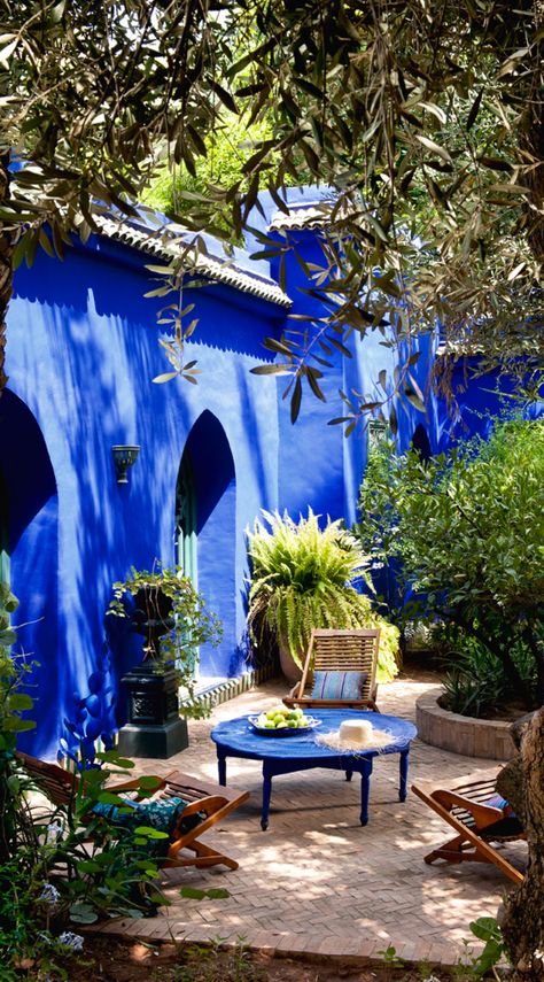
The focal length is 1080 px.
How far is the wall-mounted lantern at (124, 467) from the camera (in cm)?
897.7
